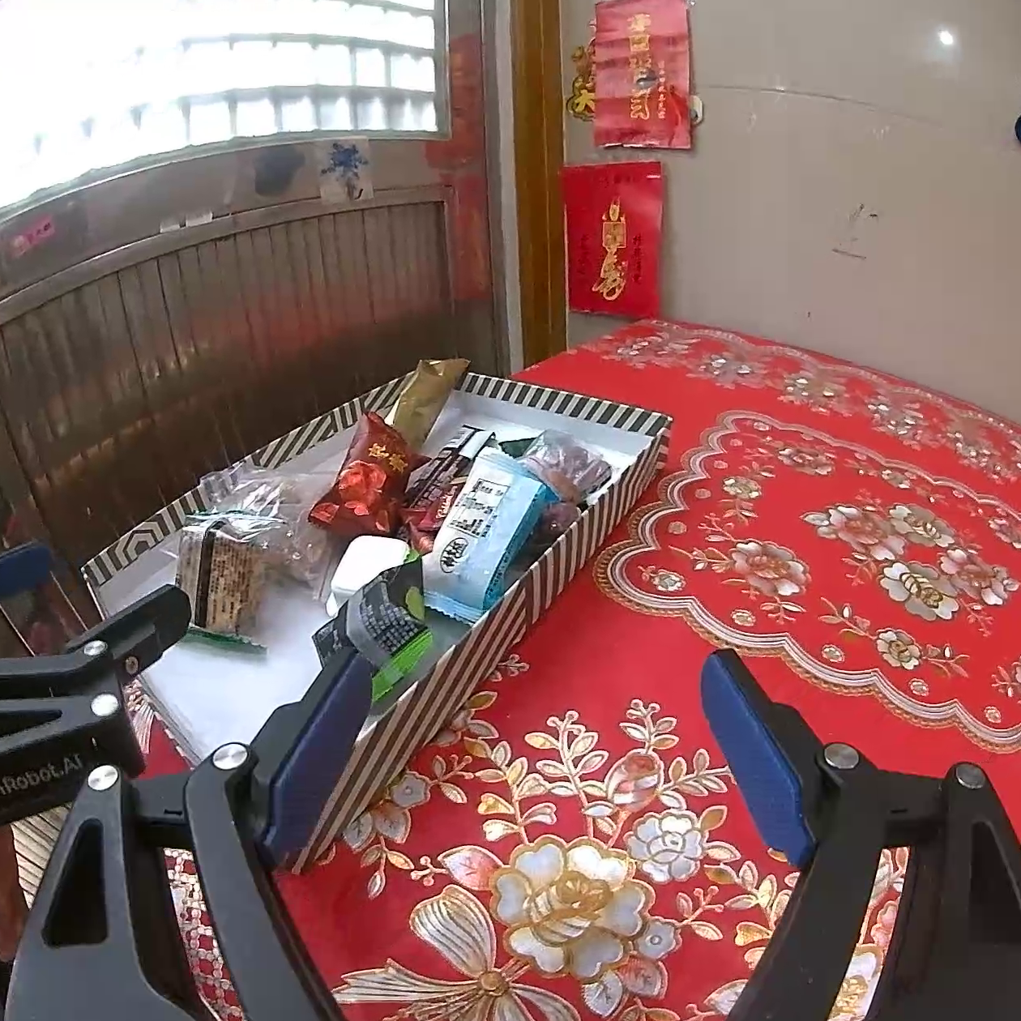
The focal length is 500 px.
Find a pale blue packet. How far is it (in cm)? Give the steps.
Pixel: (497, 510)
Opposite edges: (446, 517), (514, 556)
Apparent size = sqrt((514 - 446)^2 + (556 - 517)^2) = 78 px
Actual size: about 3.6 cm
Distance = focal length * actual size / apparent size = 500 * 3.6 / 78 = 23.1 cm
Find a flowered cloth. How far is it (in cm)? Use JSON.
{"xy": [925, 576], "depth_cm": 23.7}
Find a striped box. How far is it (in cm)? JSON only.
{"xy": [434, 697], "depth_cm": 16.9}
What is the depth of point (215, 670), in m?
0.199
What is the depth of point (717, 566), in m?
0.255
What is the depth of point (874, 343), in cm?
54.8
